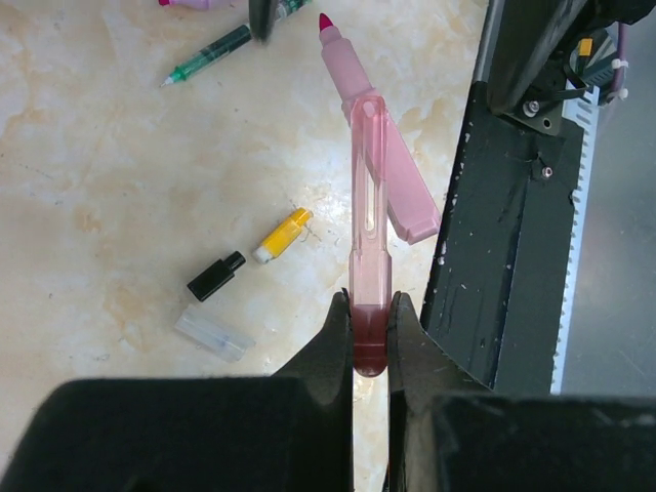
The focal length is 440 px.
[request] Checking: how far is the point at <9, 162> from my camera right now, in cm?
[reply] 24.0 cm
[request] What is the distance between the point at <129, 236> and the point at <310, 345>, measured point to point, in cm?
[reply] 18.7 cm
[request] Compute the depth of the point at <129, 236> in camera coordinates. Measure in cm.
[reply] 25.3 cm
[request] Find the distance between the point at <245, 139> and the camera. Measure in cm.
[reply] 27.9 cm
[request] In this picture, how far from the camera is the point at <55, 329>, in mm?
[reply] 237 mm
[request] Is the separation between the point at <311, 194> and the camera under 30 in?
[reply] yep
